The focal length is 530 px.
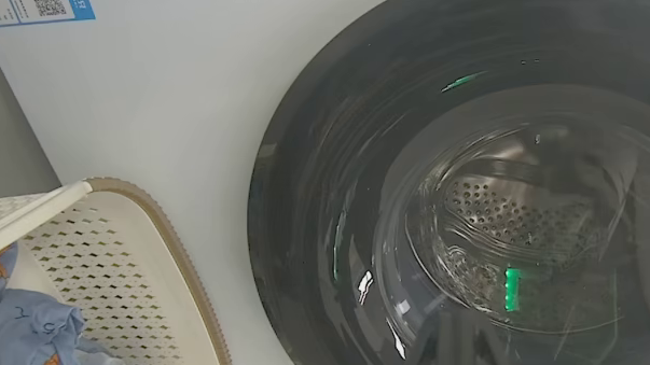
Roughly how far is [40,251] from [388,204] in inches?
11.69

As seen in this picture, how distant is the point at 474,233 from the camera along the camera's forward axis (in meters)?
0.458

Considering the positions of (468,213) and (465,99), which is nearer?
(465,99)

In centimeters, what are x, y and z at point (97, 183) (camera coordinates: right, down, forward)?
(-15.5, 0.2, 43.0)

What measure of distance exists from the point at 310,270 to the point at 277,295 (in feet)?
0.133

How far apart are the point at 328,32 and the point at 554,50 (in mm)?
149

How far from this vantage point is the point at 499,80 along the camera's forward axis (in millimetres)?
345

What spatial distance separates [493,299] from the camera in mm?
480

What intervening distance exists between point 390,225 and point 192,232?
176 millimetres

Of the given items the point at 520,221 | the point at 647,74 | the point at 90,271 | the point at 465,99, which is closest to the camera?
the point at 647,74

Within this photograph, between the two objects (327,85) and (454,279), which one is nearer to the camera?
(327,85)

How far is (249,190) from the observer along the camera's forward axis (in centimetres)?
43.0

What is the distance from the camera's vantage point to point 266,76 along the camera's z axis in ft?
1.342

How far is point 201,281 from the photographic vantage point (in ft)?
1.779

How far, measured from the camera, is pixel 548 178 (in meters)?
0.409

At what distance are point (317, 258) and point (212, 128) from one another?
0.414 feet

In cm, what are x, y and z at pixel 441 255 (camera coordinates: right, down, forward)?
(10.3, 6.6, 47.9)

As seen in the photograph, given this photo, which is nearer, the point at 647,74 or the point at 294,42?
the point at 647,74

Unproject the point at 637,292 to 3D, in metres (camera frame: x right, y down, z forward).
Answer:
(0.263, 0.093, 0.409)

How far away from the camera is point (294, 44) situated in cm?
39.0

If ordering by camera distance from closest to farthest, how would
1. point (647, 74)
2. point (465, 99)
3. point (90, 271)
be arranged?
point (647, 74) < point (465, 99) < point (90, 271)

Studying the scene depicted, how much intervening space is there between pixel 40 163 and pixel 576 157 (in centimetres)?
45.6

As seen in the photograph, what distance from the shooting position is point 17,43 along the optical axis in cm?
46.7
